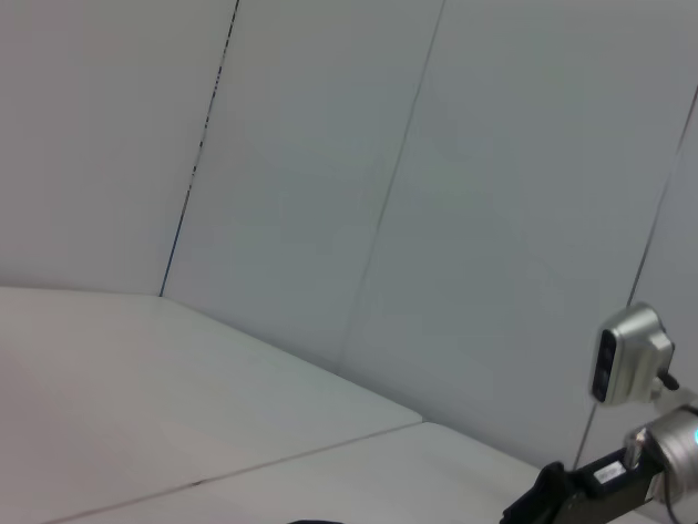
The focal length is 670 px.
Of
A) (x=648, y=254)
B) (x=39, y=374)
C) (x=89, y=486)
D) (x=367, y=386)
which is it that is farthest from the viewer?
(x=367, y=386)

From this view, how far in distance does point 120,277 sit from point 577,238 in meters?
0.69

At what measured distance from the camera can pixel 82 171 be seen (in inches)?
38.65

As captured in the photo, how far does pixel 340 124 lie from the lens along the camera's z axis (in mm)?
1004

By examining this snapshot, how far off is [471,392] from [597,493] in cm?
41.4

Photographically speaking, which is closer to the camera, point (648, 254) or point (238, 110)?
point (648, 254)

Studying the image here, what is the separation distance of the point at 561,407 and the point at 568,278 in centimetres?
16.1

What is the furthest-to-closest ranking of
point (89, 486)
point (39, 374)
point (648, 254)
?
point (648, 254)
point (39, 374)
point (89, 486)

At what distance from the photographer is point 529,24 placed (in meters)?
0.88

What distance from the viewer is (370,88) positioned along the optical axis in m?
0.98

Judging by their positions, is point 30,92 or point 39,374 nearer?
point 39,374

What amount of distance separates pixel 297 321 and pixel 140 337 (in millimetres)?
241

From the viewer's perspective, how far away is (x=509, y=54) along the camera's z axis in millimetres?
891

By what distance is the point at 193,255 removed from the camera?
1.12m

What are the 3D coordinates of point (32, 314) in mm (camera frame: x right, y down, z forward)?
(-400, 66, 857)

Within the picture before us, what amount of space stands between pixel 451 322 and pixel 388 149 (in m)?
0.26

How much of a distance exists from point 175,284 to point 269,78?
376mm

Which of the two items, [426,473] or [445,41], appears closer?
[426,473]

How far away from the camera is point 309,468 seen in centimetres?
64.3

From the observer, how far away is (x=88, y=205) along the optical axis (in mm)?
1004

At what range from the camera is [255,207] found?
3.511ft

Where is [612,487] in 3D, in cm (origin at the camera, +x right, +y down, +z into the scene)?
(19.0, 16.4, 49.4)

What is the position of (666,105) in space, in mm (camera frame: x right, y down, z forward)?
(373, -184, 807)
